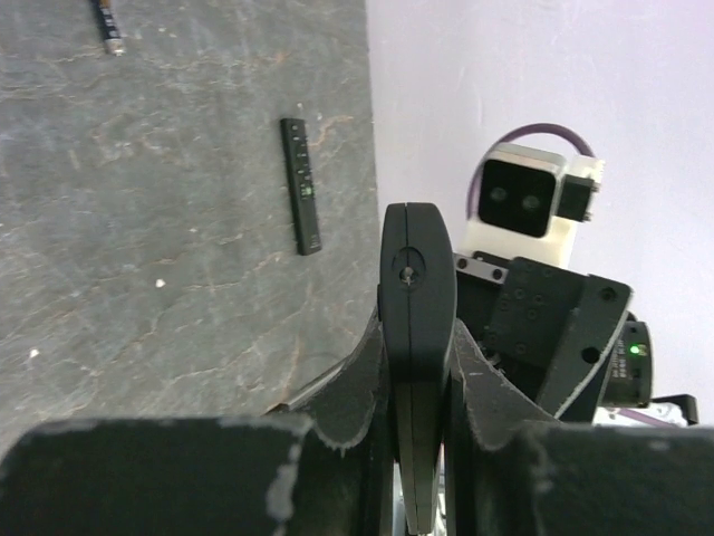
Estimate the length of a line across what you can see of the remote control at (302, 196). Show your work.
Real size ≈ 15.1 cm
Edge pixels: (291, 118), (310, 253)
Size in pixels = sqrt((310 - 291)^2 + (253 - 118)^2) = 136 px
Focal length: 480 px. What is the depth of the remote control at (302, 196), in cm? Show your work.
Depth = focal length * real size / size in pixels = 480 * 15.1 / 136 = 53.3 cm
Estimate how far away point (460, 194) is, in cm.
81.6
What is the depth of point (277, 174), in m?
0.512
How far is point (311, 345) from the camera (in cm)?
57.5
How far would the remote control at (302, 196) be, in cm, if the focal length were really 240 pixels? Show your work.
Depth = focal length * real size / size in pixels = 240 * 15.1 / 136 = 26.6 cm
